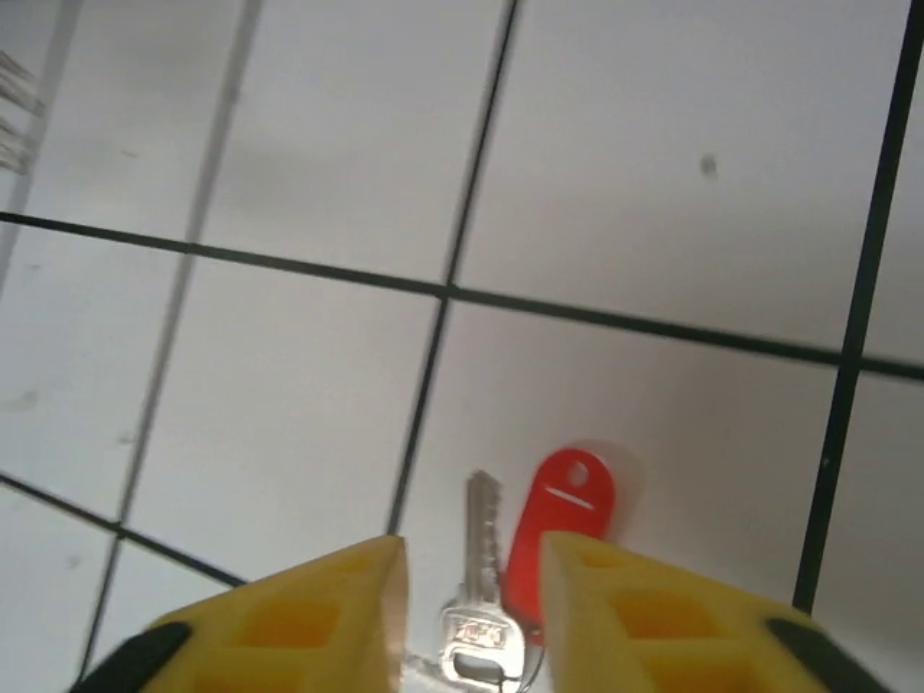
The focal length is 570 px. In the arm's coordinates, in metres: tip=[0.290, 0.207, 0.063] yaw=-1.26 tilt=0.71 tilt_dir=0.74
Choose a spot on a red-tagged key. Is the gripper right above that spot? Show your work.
Red-tagged key: pixel (558, 507)
Where the gripper would land: (545, 524)
Offset right in the picture: about 0.003 m
Offset up in the picture: about 0.004 m
Picture right, in the arm's axes = (cos(yaw), sin(yaw)) = (cos(-1.26), sin(-1.26)) = (0.306, -0.952)
Picture up, in the arm's axes = (-sin(yaw), cos(yaw)) = (0.952, 0.306)
Move = offset right * picture right + offset up * picture up = 0.003 * (0.306, -0.952) + 0.004 * (0.952, 0.306) = (0.005, -0.002) m
Goal = tip + move = (0.290, 0.207) + (0.005, -0.002) = (0.295, 0.205) m
Distance to move = sqrt(0.005^2 + (-0.002)^2) = 0.005 m
Lined up (within 0.02 m)? 0.005 < 0.02, so yes
